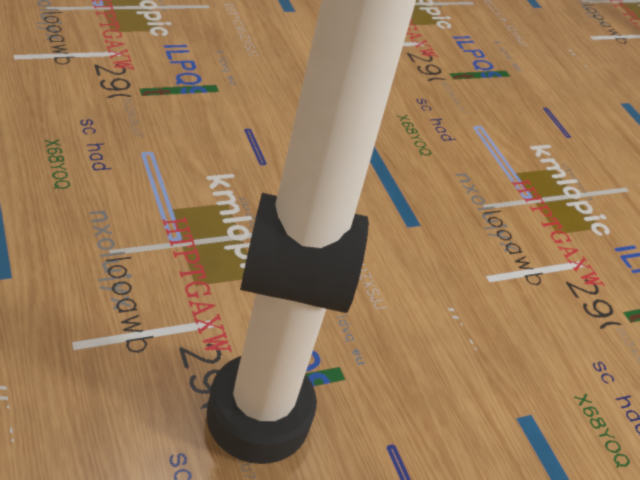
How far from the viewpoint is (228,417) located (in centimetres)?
59.3

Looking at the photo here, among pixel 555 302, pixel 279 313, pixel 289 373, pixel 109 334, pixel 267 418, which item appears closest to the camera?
pixel 279 313

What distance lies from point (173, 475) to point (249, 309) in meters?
0.166

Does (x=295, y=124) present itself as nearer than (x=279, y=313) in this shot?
Yes

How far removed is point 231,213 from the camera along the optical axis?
785 millimetres

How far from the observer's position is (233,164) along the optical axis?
83.4 cm

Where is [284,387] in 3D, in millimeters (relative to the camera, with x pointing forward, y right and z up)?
(568, -24, -101)

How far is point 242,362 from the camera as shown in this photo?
57.5 centimetres

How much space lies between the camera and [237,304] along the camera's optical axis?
711 mm

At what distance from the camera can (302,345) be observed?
0.538m

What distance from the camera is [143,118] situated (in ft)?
2.804

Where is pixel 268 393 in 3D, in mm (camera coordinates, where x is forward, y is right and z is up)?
(571, -35, -105)

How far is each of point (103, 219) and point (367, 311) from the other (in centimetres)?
25.0

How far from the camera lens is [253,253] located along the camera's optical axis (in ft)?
1.555

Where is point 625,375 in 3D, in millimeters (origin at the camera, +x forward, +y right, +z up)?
(744, 273, -121)

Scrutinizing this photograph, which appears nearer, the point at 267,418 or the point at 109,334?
the point at 267,418

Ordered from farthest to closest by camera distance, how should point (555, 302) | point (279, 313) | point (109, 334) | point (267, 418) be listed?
1. point (555, 302)
2. point (109, 334)
3. point (267, 418)
4. point (279, 313)

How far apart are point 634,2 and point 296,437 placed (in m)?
0.985

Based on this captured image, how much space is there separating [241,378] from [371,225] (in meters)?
0.277

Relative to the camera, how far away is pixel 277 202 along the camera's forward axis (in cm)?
48.2

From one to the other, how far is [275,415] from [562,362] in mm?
288

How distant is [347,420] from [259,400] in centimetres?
10.1

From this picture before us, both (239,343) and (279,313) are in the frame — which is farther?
(239,343)
